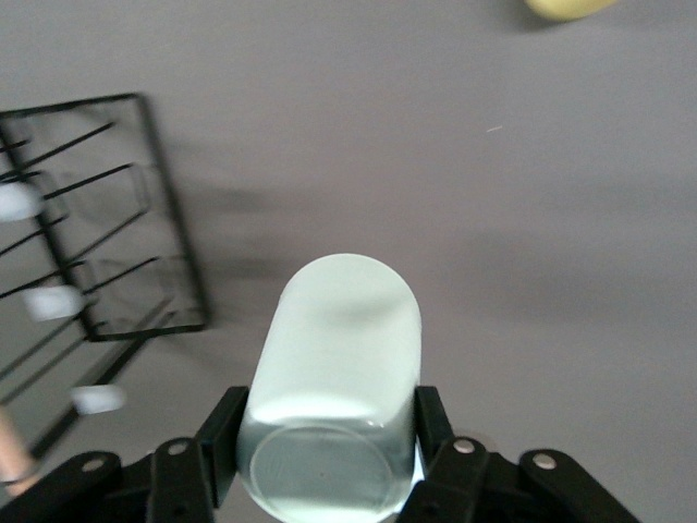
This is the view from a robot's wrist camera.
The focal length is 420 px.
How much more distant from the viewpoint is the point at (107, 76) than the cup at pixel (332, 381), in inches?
Something like 8.2 in.

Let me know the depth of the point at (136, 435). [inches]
About 19.7 in.

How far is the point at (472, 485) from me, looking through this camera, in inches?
Roughly 3.7 in from the viewpoint.

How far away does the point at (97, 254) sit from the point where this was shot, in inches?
Maybe 15.9 in.

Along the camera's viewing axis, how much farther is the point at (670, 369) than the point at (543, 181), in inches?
Around 2.8 in, I think.

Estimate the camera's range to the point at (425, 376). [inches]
About 17.5 in.

